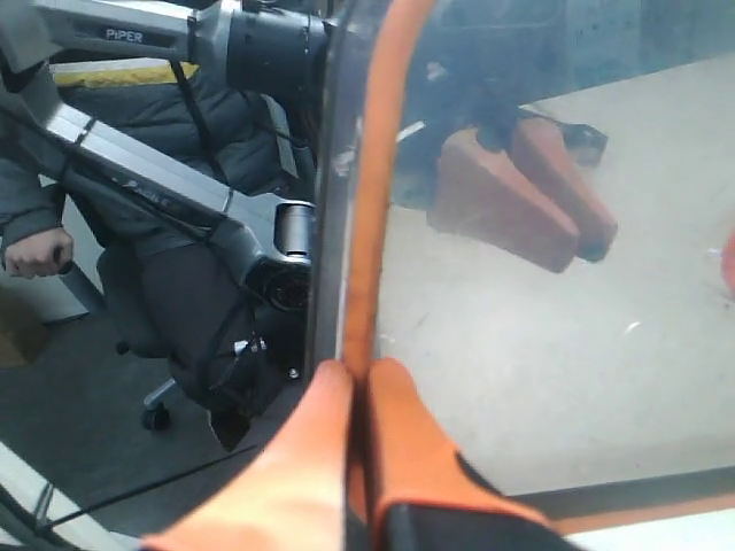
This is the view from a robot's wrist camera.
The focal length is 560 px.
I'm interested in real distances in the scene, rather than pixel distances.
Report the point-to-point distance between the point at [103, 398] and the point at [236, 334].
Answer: 1310 mm
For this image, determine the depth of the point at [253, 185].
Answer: 910 mm
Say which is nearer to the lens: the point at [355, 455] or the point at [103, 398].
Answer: the point at [355, 455]
